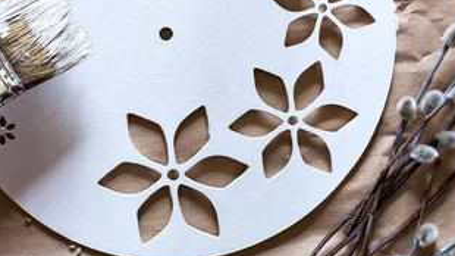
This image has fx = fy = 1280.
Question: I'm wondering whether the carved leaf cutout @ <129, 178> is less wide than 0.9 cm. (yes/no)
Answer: No.

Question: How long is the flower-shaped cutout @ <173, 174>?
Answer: 9.9 cm end to end.

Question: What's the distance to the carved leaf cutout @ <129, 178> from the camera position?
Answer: Its depth is about 86.0 cm.

